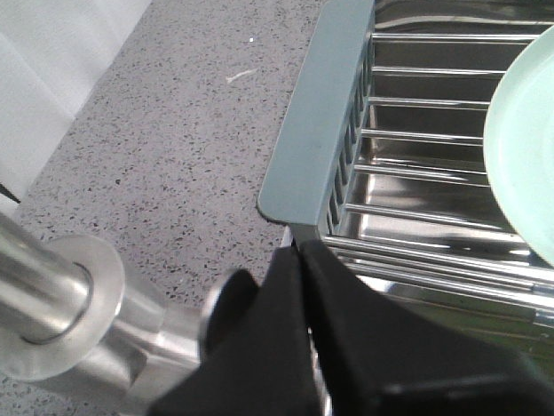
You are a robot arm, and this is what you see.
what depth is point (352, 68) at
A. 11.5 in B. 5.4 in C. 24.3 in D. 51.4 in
A.
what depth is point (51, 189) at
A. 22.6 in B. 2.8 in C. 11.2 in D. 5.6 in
C.
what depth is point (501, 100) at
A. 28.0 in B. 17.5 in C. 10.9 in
C.
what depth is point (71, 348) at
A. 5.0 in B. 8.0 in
A.
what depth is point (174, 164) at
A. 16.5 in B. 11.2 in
B.
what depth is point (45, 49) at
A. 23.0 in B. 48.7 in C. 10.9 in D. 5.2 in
C.
